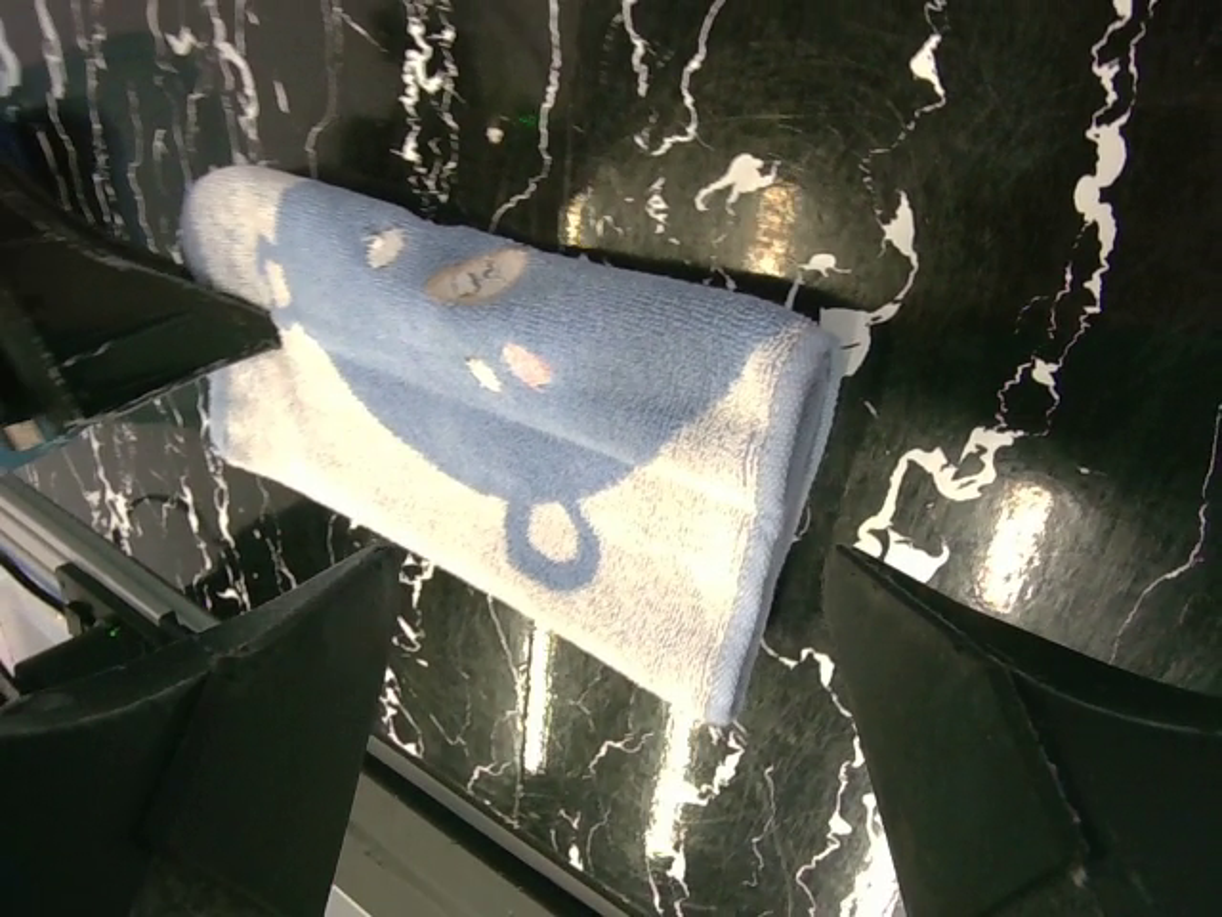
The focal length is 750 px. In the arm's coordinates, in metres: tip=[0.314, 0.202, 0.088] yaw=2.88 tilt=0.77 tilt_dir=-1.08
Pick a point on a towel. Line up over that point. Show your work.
Towel: pixel (592, 438)
Where the gripper would land: (726, 485)
Error right in the picture ≈ -0.043 m
Error up in the picture ≈ 0.005 m
Picture right, in the arm's axes = (cos(yaw), sin(yaw)) = (cos(2.88), sin(2.88)) = (-0.966, 0.259)
Picture up, in the arm's axes = (-sin(yaw), cos(yaw)) = (-0.259, -0.966)
Move = error right × picture right + error up × picture up = -0.043 × (-0.966, 0.259) + 0.005 × (-0.259, -0.966) = (0.040, -0.016) m
Goal = tip + move = (0.314, 0.202) + (0.040, -0.016) = (0.354, 0.186) m
Distance to move = √(0.040² + (-0.016)²) = 0.043 m
Lined up to begin with (within 0.02 m)? 0.043 ≥ 0.02, so no
